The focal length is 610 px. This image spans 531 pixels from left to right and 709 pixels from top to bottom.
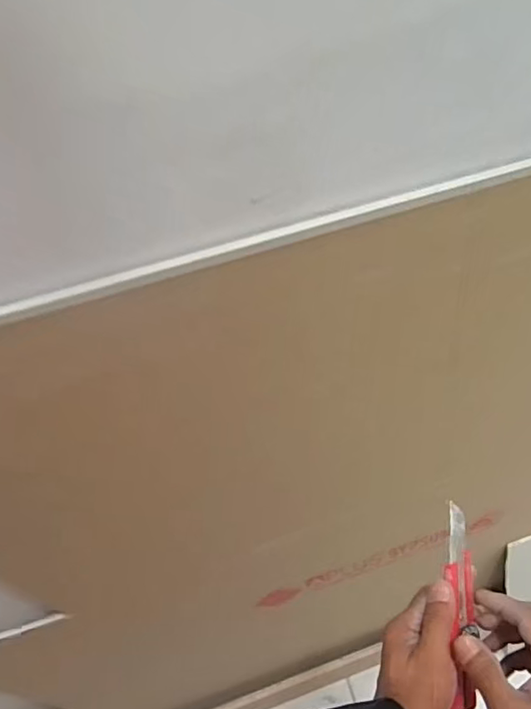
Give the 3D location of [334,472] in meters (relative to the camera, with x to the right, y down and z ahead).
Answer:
(0.113, 0.199, 0.978)

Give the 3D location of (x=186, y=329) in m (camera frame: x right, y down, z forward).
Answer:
(-0.101, -0.016, 0.951)

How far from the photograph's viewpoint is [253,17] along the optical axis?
381 mm

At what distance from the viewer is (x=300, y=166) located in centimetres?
44.4

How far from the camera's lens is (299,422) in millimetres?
980

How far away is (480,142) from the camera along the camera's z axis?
45.5cm

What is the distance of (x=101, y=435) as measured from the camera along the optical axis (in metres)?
0.929

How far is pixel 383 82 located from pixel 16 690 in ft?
3.961

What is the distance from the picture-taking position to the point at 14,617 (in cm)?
79.7

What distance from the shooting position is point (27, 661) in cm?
113.5

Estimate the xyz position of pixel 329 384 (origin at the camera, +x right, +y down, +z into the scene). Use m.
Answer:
(0.103, 0.058, 0.975)

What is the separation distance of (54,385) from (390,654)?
25.00 inches

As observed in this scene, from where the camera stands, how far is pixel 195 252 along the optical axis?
1.525ft

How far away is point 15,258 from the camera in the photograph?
445 millimetres

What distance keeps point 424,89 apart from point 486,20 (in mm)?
49

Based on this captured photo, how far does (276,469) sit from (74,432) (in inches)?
11.46

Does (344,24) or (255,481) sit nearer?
(344,24)

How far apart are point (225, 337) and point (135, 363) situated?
130mm

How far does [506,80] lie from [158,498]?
0.739m
